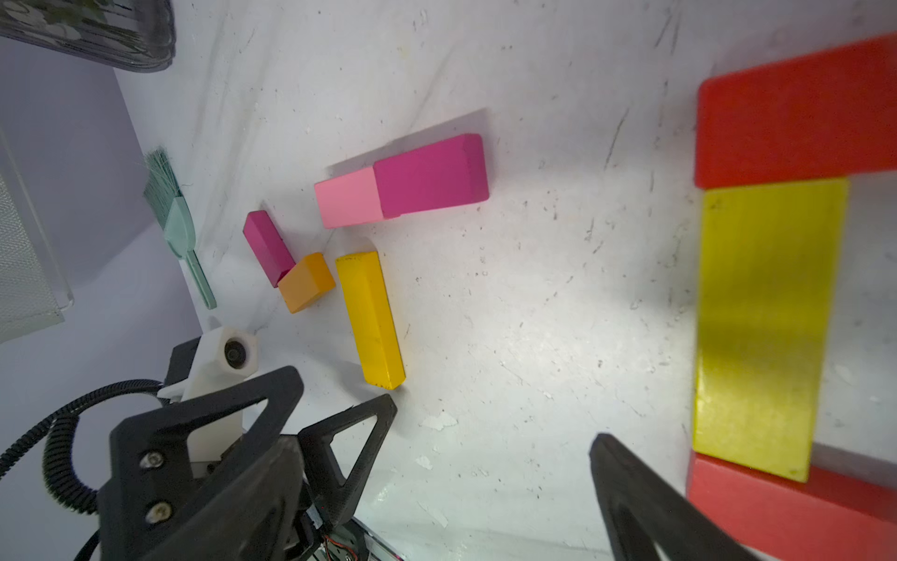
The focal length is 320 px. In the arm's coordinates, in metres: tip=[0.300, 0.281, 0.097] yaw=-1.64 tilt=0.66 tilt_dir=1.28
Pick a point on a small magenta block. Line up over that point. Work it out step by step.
Small magenta block: at (267, 248)
Spot straight below the gripper: (543, 339)
Error right in the image ≈ -0.234 m
Error up in the image ≈ 0.011 m
Image right, in the arm's axes = (cos(yaw), sin(yaw)) = (cos(-1.64), sin(-1.64)) = (-0.069, -0.998)
Image up, in the arm's axes = (-sin(yaw), cos(yaw)) = (0.998, -0.069)
Move = error right · image right + error up · image up = -0.234 · (-0.069, -0.998) + 0.011 · (0.998, -0.069) = (0.027, 0.233) m
Goal = tip + move = (0.300, 0.281) + (0.027, 0.233) = (0.327, 0.514) m
Distance to move = √(0.027² + 0.233²) = 0.235 m
Lined up before moving (within 0.02 m)? 0.235 ≥ 0.02, so no
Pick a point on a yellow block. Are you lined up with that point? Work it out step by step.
Yellow block: at (762, 325)
Spot straight below the gripper: (543, 339)
Error right in the image ≈ 0.070 m
Error up in the image ≈ 0.034 m
Image right, in the arm's axes = (cos(yaw), sin(yaw)) = (cos(-1.64), sin(-1.64)) = (-0.069, -0.998)
Image up, in the arm's axes = (-sin(yaw), cos(yaw)) = (0.998, -0.069)
Move = error right · image right + error up · image up = 0.070 · (-0.069, -0.998) + 0.034 · (0.998, -0.069) = (0.029, -0.072) m
Goal = tip + move = (0.300, 0.281) + (0.029, -0.072) = (0.329, 0.209) m
Distance to move = √(0.029² + (-0.072)²) = 0.078 m
Lined up (within 0.02 m)? 0.078 ≥ 0.02, so no
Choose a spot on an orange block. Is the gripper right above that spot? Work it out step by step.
Orange block: at (306, 282)
Spot straight below the gripper: (543, 339)
Error right in the image ≈ -0.182 m
Error up in the image ≈ -0.008 m, after correcting for the viewing angle (in raw pixels, the point is above the landing spot)
Image right, in the arm's axes = (cos(yaw), sin(yaw)) = (cos(-1.64), sin(-1.64)) = (-0.069, -0.998)
Image up, in the arm's axes = (-sin(yaw), cos(yaw)) = (0.998, -0.069)
Move = error right · image right + error up · image up = -0.182 · (-0.069, -0.998) + (-0.008) · (0.998, -0.069) = (0.005, 0.182) m
Goal = tip + move = (0.300, 0.281) + (0.005, 0.182) = (0.305, 0.463) m
Distance to move = √(0.005² + 0.182²) = 0.182 m
Lined up (within 0.02 m)? 0.182 ≥ 0.02, so no
